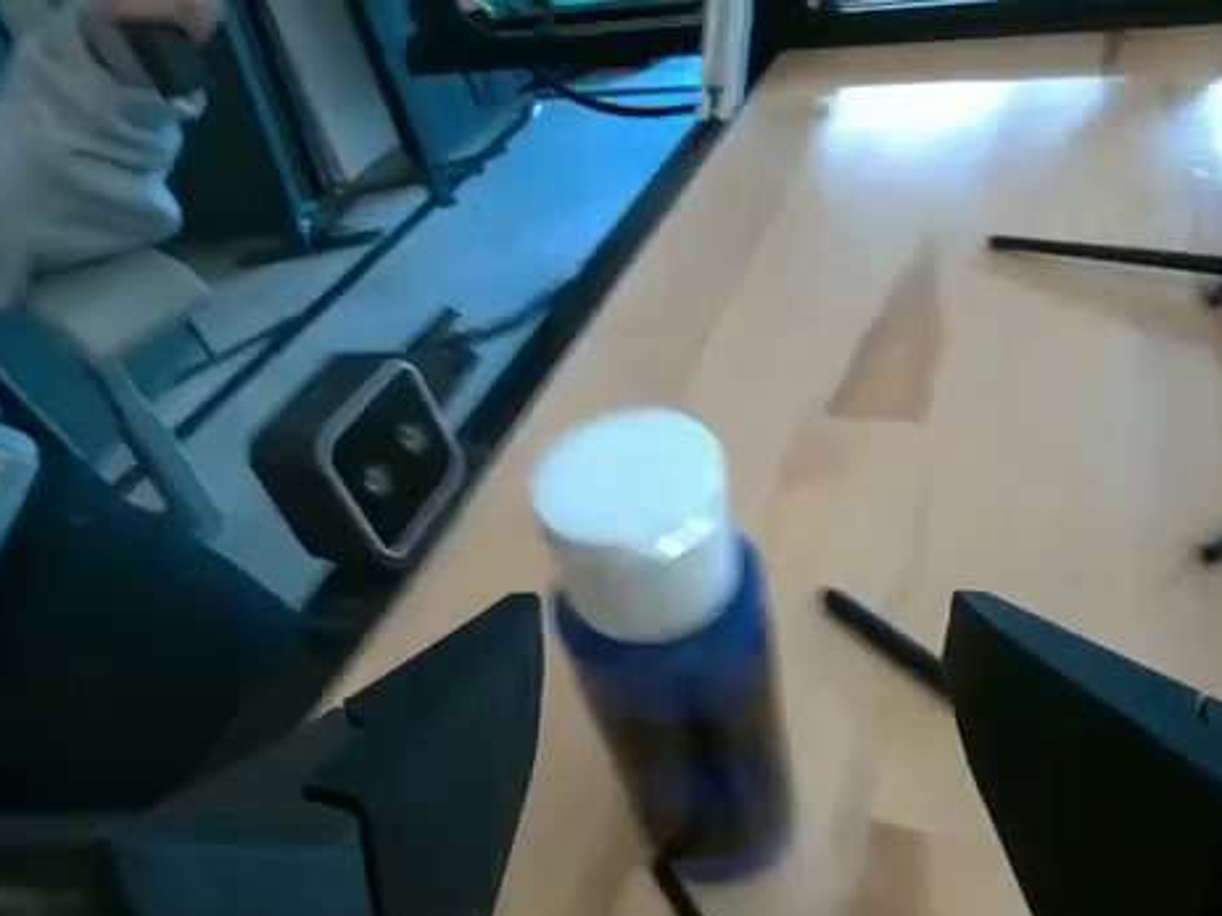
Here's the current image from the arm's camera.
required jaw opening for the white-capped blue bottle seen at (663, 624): 30 millimetres
